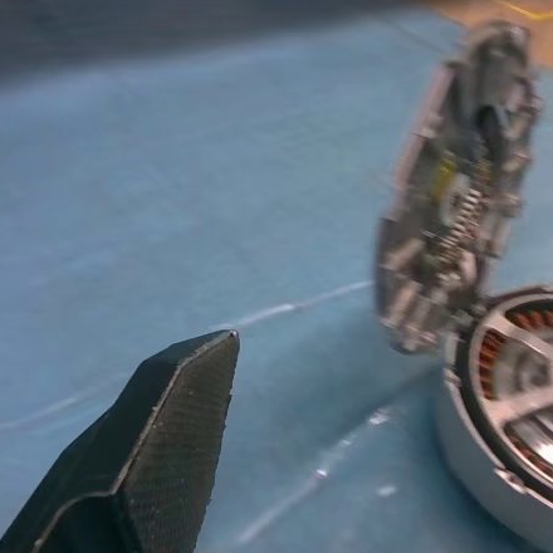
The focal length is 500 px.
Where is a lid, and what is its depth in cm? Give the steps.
Pixel: (443, 231)
Endpoints: (408, 353), (508, 23)
Size in the image = sqrt((508 - 408)**2 + (353 - 23)**2) = 345 px
Actual size ~ 8.7 cm
Distance = focal length * actual size / size in the image = 500 * 8.7 / 345 = 12.6 cm
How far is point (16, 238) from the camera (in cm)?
21.4
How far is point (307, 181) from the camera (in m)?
0.270
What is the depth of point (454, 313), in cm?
15.8
